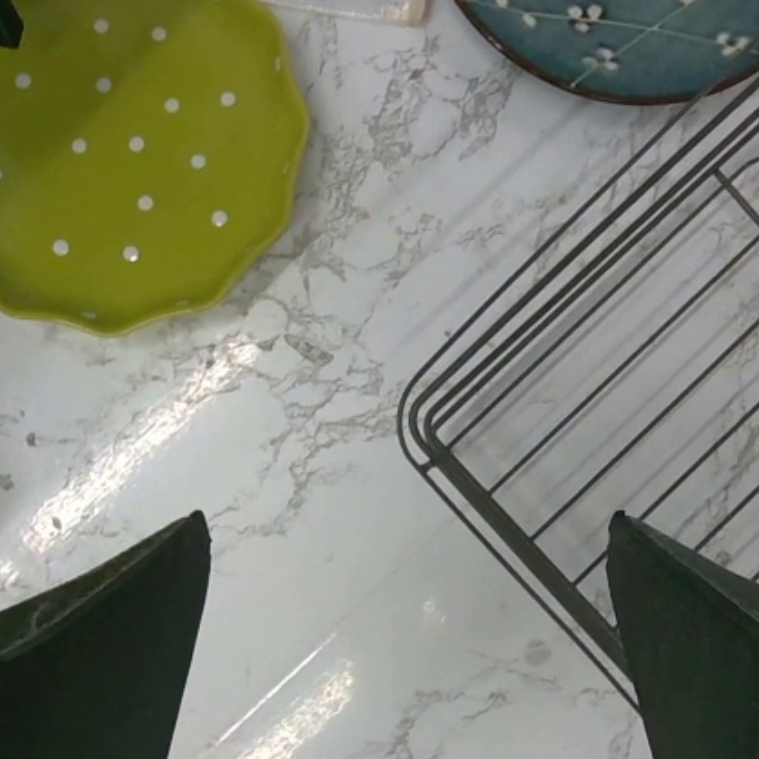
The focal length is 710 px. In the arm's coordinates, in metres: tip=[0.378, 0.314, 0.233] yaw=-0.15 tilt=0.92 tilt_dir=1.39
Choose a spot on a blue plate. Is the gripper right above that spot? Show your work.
Blue plate: at (611, 49)
Where the gripper would land: (393, 503)
Error right in the image: about 0.109 m
Error up in the image: about 0.228 m
Image right, in the arm's axes = (cos(yaw), sin(yaw)) = (cos(-0.15), sin(-0.15)) = (0.989, -0.149)
Image up, in the arm's axes = (-sin(yaw), cos(yaw)) = (0.149, 0.989)
Move = error right * image right + error up * image up = 0.109 * (0.989, -0.149) + 0.228 * (0.149, 0.989) = (0.142, 0.209) m
Target = tip + move = (0.378, 0.314) + (0.142, 0.209) = (0.520, 0.523) m
Length of the move = sqrt(0.142^2 + 0.209^2) = 0.253 m
Lined up (within 0.02 m)? 0.253 >= 0.02, so no
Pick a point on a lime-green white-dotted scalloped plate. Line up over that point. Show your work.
Lime-green white-dotted scalloped plate: at (98, 171)
Where the gripper would land: (393, 503)
Error right in the image: about -0.147 m
Error up in the image: about 0.165 m
Image right, in the arm's axes = (cos(yaw), sin(yaw)) = (cos(-0.15), sin(-0.15)) = (0.989, -0.149)
Image up, in the arm's axes = (-sin(yaw), cos(yaw)) = (0.149, 0.989)
Move = error right * image right + error up * image up = -0.147 * (0.989, -0.149) + 0.165 * (0.149, 0.989) = (-0.121, 0.185) m
Target = tip + move = (0.378, 0.314) + (-0.121, 0.185) = (0.257, 0.499) m
Length of the move = sqrt((-0.121)^2 + 0.185^2) = 0.221 m
Already lined up (within 0.02 m)? 0.221 >= 0.02, so no
